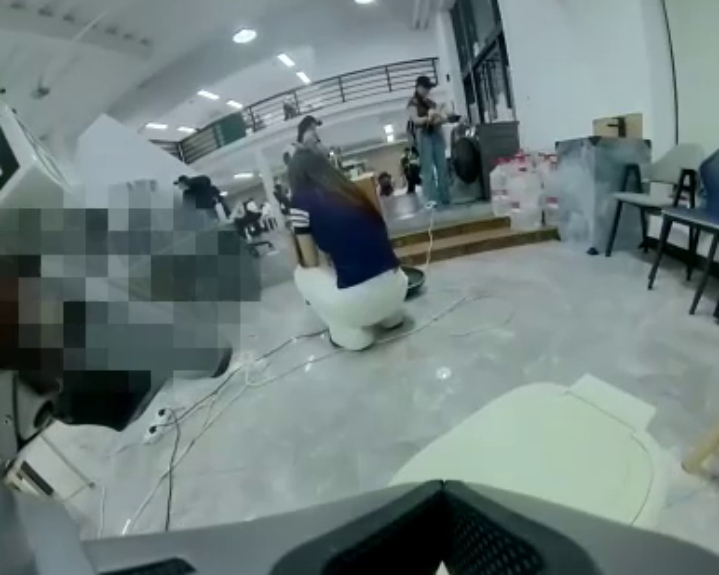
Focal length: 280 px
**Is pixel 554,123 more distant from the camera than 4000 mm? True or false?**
False

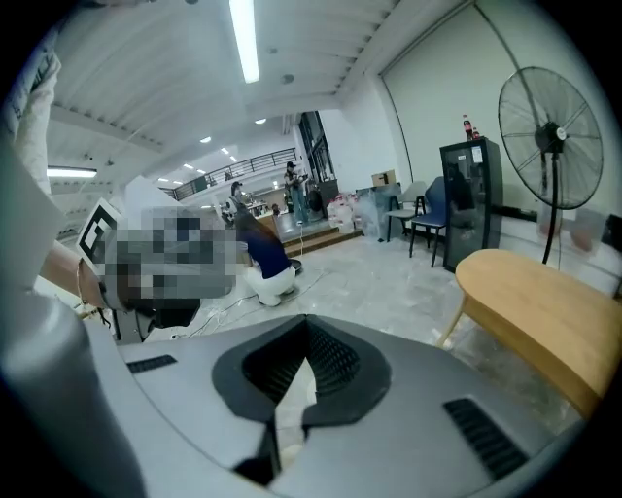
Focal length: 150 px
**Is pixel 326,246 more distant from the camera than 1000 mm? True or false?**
True

